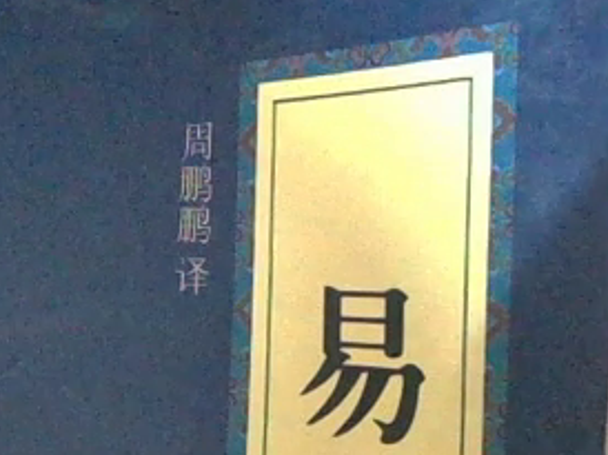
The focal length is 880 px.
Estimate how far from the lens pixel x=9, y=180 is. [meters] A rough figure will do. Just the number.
0.12
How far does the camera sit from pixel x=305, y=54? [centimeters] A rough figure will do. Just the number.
10
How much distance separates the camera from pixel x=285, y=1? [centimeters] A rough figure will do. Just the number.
10
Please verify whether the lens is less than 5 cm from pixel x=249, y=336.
No
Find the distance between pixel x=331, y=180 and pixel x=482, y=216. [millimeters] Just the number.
18
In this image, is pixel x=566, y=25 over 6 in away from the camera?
No
